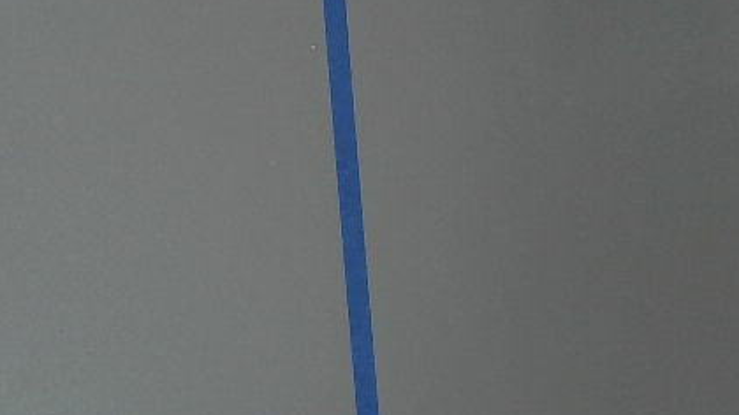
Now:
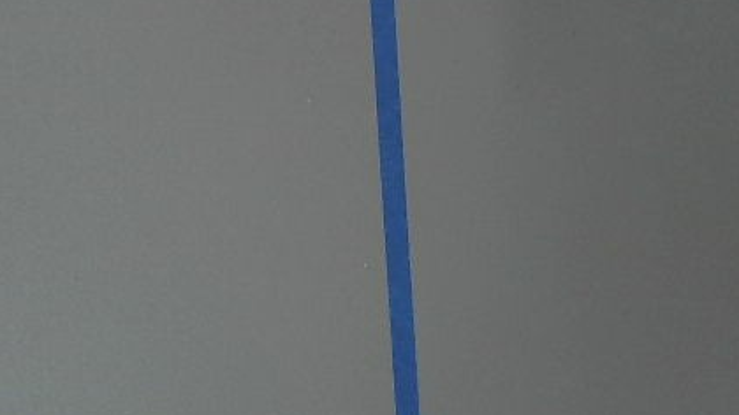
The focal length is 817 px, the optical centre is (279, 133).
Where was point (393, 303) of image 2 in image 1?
[356, 350]
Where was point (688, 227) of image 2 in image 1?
[633, 276]
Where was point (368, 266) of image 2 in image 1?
[332, 316]
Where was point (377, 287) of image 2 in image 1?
[341, 335]
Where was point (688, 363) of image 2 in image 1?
[638, 404]
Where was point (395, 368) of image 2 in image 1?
[359, 412]
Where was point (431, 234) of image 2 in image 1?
[391, 285]
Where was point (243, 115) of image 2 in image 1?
[213, 176]
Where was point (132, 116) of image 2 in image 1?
[111, 179]
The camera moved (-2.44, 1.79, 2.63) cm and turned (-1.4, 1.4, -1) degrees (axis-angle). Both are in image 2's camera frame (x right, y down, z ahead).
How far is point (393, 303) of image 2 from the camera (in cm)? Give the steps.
Match in image 1: (356, 350)
Lens distortion: small
Corrected for the turn = (356, 350) rotated by (1.4, -1.4, 1) degrees = (332, 329)
Disparity in x = 332 - 393 = -61 px
Pixels from centre = 332 - 279 = 53 px
Depth = (focal length × move right - pixels from centre × move ahead) / disparity = (817 × (-2.44) - 53 × 2.63) / (-61) = (-1993.48 - 139.39) / (-61) = -2132.87 / (-61) = 35.0 cm
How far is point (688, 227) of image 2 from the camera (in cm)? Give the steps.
Match in image 1: (633, 276)
Lens distortion: small
Corrected for the turn = (633, 276) rotated by (1.4, -1.4, 1) degrees = (606, 260)
Disparity in x = 606 - 688 = -82 px
Pixels from centre = 606 - 279 = 327 px
Depth = (focal length × move right - pixels from centre × move ahead) / disparity = (817 × (-2.44) - 327 × 2.63) / (-82) = (-1993.48 - 860.01) / (-82) = -2853.49 / (-82) = 34.8 cm
